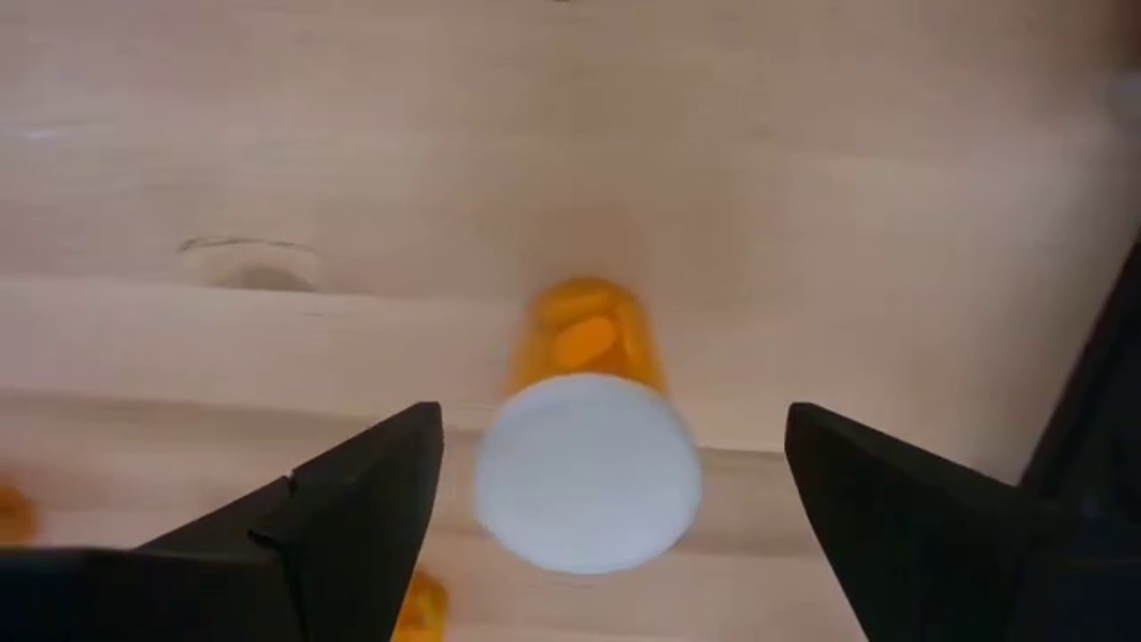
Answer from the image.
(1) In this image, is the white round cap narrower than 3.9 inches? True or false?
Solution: True
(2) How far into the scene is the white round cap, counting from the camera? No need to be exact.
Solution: 4 inches
